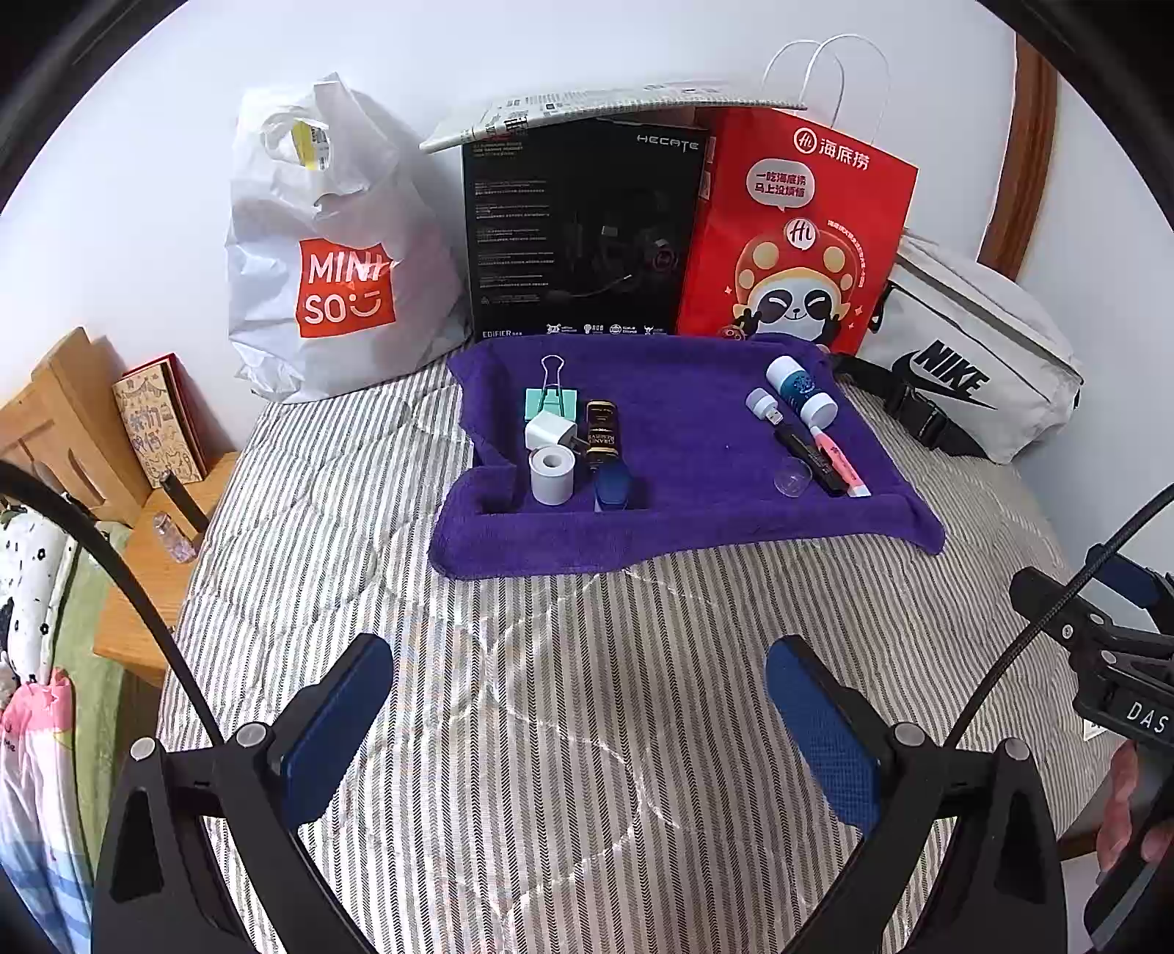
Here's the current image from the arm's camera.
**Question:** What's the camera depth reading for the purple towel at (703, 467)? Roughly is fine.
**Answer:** 0.34 m.

